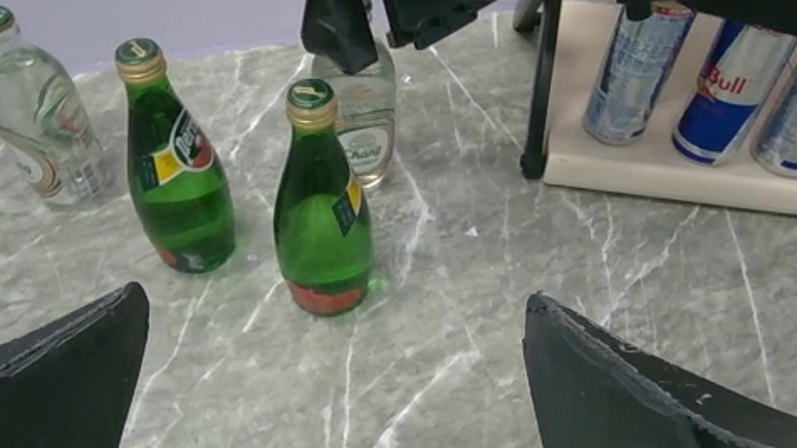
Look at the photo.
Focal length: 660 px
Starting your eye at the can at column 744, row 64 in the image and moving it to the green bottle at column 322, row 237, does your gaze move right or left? left
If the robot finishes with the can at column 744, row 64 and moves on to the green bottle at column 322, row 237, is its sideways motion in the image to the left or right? left
